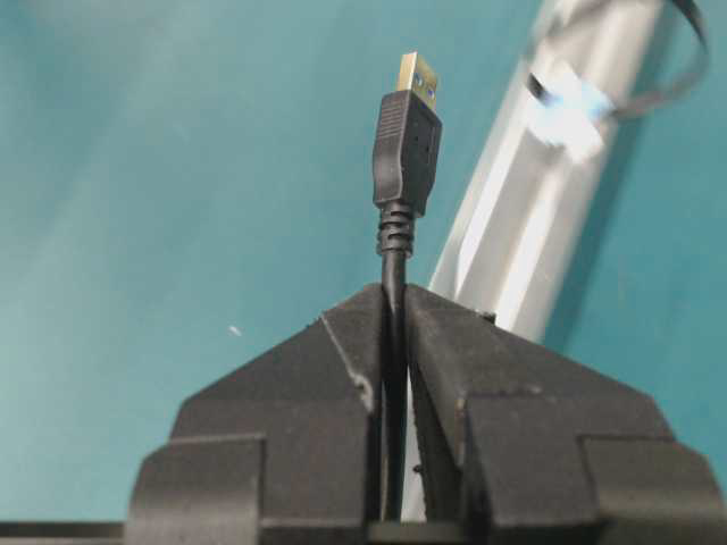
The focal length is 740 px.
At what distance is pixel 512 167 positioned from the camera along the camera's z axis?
21.8 centimetres

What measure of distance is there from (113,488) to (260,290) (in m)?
0.070

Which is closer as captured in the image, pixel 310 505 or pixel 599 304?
pixel 310 505

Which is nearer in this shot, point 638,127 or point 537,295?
point 537,295

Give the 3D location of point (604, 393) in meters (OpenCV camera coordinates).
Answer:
(0.027, 0.012, 0.080)

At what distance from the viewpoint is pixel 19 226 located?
0.215 m

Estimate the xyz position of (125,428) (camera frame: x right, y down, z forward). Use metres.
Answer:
(-0.066, 0.041, 0.209)

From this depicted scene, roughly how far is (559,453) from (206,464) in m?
0.033

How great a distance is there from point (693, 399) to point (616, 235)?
0.196ft

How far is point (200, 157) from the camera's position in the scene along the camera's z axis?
229 millimetres

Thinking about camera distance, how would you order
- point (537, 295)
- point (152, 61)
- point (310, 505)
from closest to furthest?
point (310, 505), point (537, 295), point (152, 61)

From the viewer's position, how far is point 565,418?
0.076 metres

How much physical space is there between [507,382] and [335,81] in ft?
0.584

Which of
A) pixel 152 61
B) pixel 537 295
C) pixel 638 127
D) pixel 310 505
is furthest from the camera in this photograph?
pixel 638 127

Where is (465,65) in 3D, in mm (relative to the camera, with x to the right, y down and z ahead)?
(36, -75, 253)

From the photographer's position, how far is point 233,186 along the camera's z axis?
23.0cm

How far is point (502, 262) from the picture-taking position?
216 mm

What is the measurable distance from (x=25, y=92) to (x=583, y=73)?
171 millimetres

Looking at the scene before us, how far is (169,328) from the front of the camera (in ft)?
0.712

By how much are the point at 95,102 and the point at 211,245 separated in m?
0.057

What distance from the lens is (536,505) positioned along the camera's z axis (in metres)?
0.065

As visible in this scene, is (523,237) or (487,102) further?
(487,102)

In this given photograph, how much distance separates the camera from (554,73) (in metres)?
0.219
